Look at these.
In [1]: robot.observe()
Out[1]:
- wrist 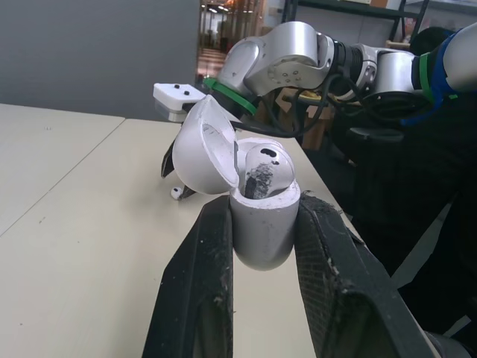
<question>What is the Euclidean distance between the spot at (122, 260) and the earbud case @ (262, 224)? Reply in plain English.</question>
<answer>The estimated distance from the earbud case @ (262, 224) to the spot at (122, 260) is 21.8 centimetres.</answer>
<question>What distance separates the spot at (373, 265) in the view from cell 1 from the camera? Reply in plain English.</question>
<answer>Relative to the camera, the spot at (373, 265) in the view from cell 1 sits at a depth of 6.2 centimetres.</answer>
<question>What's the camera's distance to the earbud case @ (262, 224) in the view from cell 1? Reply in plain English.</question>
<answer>The earbud case @ (262, 224) in the view from cell 1 has a depth from the camera of 8.0 centimetres.</answer>
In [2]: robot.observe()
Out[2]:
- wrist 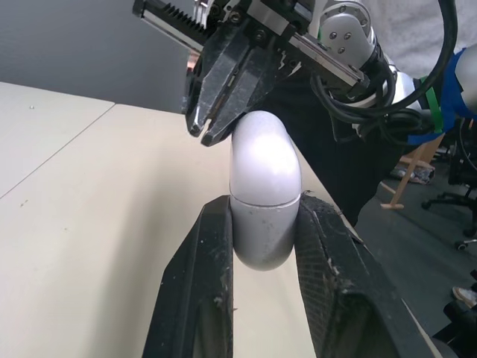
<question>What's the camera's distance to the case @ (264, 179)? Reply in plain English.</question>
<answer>Relative to the camera, the case @ (264, 179) sits at a depth of 7.7 centimetres.</answer>
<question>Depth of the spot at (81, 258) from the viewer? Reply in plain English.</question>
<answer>The camera is separated from the spot at (81, 258) by 23.7 centimetres.</answer>
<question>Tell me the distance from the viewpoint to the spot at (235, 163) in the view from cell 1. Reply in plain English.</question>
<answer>The distance between the lens and the spot at (235, 163) in the view from cell 1 is 9.3 centimetres.</answer>
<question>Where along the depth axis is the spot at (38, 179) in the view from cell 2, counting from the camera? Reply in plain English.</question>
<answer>Along the camera's viewing axis, the spot at (38, 179) in the view from cell 2 is 32.6 centimetres out.</answer>
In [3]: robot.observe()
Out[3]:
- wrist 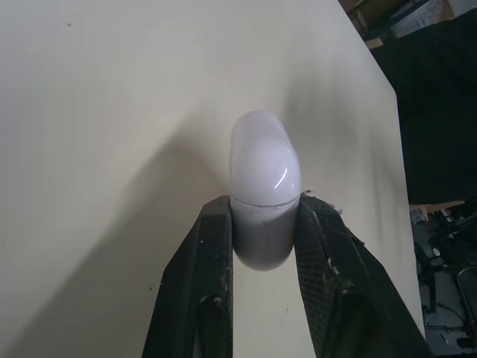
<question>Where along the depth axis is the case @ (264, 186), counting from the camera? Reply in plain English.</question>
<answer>In camera coordinates, the case @ (264, 186) has a depth of 7.6 centimetres.</answer>
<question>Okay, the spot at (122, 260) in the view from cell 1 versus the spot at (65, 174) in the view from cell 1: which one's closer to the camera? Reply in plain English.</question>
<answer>In the depth comparison of the spot at (122, 260) in the view from cell 1 and the spot at (65, 174) in the view from cell 1, the closer one is the spot at (122, 260) in the view from cell 1.</answer>
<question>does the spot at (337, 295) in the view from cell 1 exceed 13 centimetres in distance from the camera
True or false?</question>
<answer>False.</answer>
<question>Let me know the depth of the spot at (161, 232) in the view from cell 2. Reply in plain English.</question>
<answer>The estimated depth of the spot at (161, 232) in the view from cell 2 from the camera is 28.2 centimetres.</answer>
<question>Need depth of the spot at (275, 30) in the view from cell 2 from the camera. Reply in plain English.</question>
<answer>The spot at (275, 30) in the view from cell 2 appears at a camera distance of 12.7 centimetres.</answer>
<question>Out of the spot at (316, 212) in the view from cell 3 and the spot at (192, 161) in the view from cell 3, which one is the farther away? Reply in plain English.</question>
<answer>Of the spot at (316, 212) in the view from cell 3 and the spot at (192, 161) in the view from cell 3, the camera is farther from the spot at (192, 161) in the view from cell 3.</answer>
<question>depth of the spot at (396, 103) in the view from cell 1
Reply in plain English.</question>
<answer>Measured from the camera, the spot at (396, 103) in the view from cell 1 is 33.6 centimetres away.</answer>
